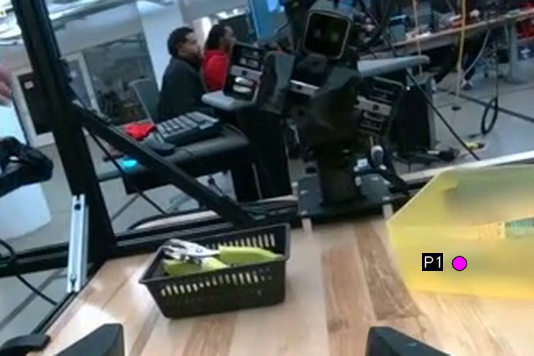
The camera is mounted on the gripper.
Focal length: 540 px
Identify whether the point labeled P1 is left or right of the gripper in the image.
Right.
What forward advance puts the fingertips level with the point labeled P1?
~344 millimeters.
